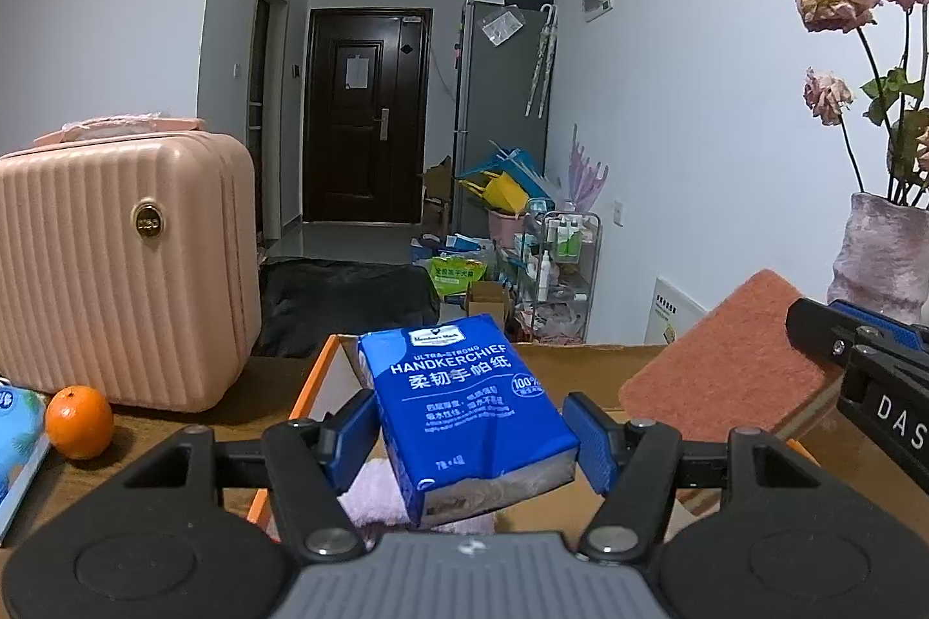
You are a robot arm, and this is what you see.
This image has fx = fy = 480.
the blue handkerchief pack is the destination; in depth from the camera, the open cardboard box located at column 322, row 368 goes closer
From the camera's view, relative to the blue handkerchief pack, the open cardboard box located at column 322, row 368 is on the left.
